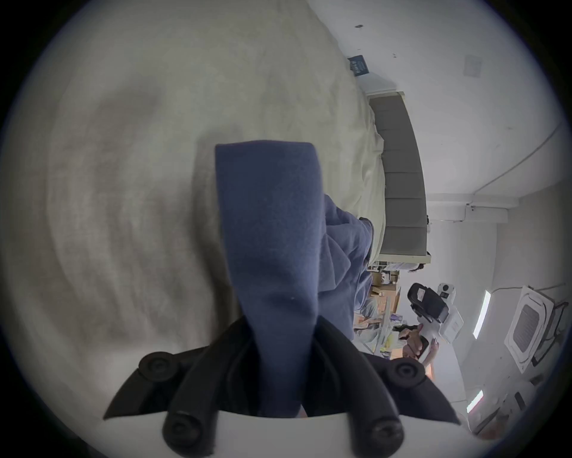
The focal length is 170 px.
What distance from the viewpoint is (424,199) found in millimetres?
749

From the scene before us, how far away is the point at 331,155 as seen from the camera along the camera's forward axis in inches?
9.53

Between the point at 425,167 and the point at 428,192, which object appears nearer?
the point at 425,167

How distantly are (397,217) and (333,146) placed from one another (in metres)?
0.809

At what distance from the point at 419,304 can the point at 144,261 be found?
36.5cm

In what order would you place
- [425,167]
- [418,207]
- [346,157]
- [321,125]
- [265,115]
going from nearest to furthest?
[265,115]
[321,125]
[346,157]
[418,207]
[425,167]

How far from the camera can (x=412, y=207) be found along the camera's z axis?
78.8 cm

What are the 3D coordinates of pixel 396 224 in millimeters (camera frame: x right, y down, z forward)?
(632, -30, 834)

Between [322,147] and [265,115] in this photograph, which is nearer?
[265,115]

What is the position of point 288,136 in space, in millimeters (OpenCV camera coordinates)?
(2, -89, 146)

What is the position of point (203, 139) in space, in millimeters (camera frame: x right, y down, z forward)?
(-46, -50, 78)

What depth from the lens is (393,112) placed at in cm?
81.6

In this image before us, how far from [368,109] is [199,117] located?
3.402 feet

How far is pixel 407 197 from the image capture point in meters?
0.801

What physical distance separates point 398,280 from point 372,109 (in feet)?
13.033

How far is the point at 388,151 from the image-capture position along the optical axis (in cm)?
85.5

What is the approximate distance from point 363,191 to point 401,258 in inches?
25.26

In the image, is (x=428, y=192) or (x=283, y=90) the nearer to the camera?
(x=283, y=90)

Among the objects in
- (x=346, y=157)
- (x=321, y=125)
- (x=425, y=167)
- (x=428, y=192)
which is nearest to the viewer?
(x=321, y=125)

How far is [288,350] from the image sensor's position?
70 millimetres

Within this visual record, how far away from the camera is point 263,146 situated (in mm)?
63

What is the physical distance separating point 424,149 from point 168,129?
8.571 ft

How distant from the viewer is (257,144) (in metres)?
0.063
